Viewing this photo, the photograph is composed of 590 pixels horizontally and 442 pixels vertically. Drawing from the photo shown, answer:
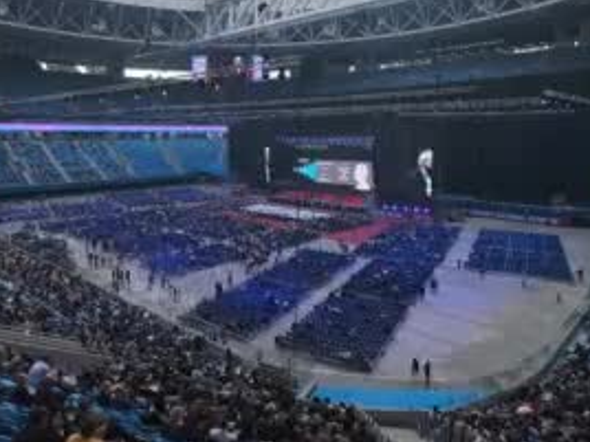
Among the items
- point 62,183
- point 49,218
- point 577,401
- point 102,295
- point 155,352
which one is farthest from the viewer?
point 62,183

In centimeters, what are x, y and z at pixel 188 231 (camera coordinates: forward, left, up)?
(3583, 664, -62)

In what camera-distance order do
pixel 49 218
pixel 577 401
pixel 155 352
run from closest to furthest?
pixel 577 401 → pixel 155 352 → pixel 49 218

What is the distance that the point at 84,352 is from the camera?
13.7 metres

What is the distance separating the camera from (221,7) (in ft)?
136

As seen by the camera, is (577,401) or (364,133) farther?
(364,133)

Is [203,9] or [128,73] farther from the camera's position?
[128,73]

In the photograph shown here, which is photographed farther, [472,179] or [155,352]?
[472,179]

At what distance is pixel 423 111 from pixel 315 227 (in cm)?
1195

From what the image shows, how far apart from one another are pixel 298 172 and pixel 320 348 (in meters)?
32.4

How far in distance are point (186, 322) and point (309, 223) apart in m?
19.2

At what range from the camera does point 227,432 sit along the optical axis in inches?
316

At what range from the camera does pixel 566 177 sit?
3878 cm

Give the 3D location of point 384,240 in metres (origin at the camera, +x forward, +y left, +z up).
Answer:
(34.49, -5.07, -1.07)

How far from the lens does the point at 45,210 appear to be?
4108 centimetres

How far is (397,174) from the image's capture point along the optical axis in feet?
142

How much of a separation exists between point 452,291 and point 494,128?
18.3 meters

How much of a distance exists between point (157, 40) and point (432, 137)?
22434 mm

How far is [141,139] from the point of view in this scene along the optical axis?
60.0 meters

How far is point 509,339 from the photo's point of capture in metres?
20.8

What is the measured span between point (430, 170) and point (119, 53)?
3121cm

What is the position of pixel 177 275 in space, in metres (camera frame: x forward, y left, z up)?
(28.11, 5.73, -2.60)

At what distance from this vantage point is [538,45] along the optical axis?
4490cm
